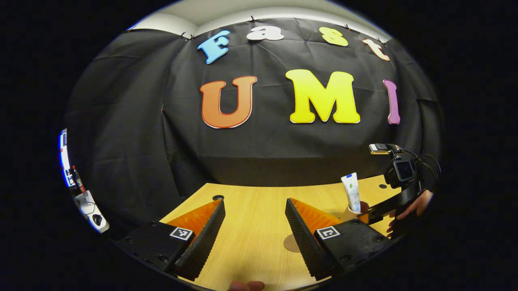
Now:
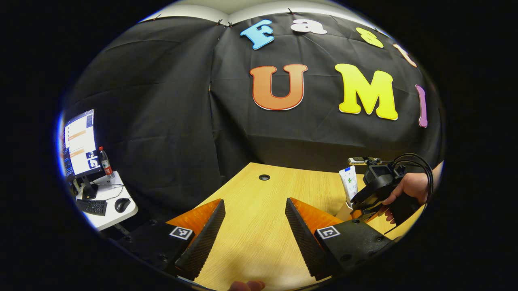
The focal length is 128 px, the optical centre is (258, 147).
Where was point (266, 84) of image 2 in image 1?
[215, 100]
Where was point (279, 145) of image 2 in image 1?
[230, 164]
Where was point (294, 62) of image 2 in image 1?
[244, 74]
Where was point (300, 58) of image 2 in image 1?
[250, 69]
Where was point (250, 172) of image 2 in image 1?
[206, 192]
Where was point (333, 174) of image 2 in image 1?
[294, 189]
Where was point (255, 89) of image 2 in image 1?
[204, 106]
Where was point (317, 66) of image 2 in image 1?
[268, 76]
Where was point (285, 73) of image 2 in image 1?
[233, 87]
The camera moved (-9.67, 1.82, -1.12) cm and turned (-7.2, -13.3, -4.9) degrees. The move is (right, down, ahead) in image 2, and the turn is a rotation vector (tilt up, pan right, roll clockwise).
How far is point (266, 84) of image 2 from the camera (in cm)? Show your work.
Same point in image 1: (215, 100)
Lens distortion: too large to triangulate
Depth by eye: about 58.3 cm
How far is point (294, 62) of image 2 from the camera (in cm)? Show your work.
Same point in image 1: (244, 74)
Lens distortion: too large to triangulate
Depth by eye: about 51.2 cm
